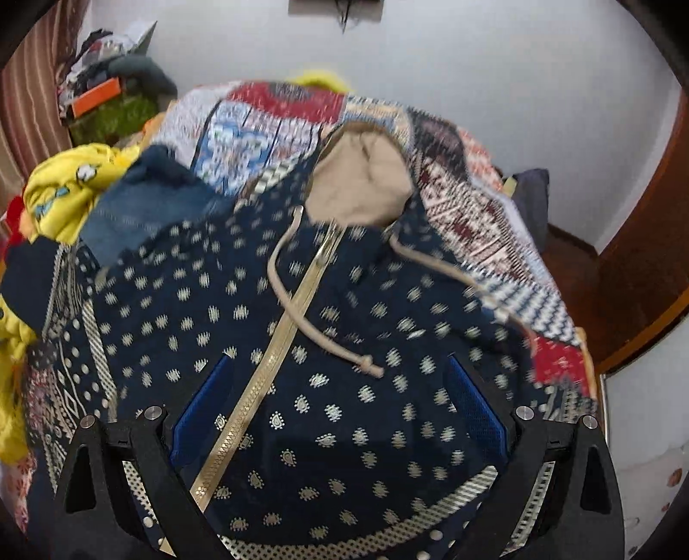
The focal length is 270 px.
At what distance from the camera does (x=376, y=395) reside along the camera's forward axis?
0.161 meters

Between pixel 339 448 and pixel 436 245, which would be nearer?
pixel 339 448

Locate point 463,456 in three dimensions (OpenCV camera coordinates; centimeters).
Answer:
(8.9, 11.7, 14.0)

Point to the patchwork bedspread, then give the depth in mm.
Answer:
[267, 112], 422 mm

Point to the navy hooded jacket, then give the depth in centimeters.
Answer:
(344, 344), 17.5 centimeters

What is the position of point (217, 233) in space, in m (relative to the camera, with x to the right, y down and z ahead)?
(-0.114, -0.051, 0.237)

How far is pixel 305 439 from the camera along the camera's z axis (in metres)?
0.142

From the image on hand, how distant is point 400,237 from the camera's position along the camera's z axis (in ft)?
0.728

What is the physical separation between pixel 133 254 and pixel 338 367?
0.757 feet

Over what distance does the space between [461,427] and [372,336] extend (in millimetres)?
95

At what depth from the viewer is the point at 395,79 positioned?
2.896ft

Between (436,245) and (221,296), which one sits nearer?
(221,296)

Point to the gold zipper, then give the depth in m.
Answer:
(267,366), 0.168 m

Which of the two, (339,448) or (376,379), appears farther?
(376,379)

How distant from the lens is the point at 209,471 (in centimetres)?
12.1

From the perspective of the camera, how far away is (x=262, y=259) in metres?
0.212

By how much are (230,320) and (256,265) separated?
0.167 ft

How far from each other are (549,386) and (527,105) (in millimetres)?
1320

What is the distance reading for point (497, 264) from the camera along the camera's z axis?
0.313 metres

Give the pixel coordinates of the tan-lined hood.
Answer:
(361, 181)

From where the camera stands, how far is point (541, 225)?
99.0 centimetres
